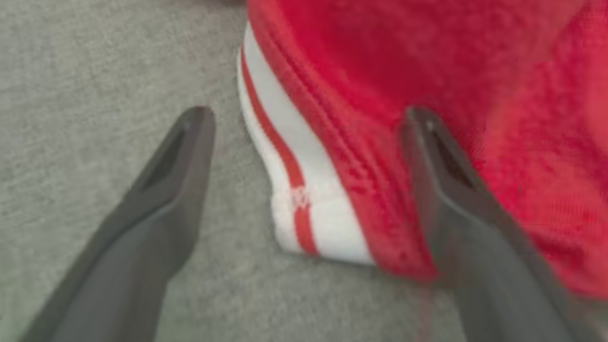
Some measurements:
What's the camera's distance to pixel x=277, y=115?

about 0.109 m

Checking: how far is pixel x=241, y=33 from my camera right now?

about 0.132 m

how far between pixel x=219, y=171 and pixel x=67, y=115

about 0.042 m

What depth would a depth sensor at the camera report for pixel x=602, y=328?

about 0.098 m

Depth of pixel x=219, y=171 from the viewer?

about 0.113 m

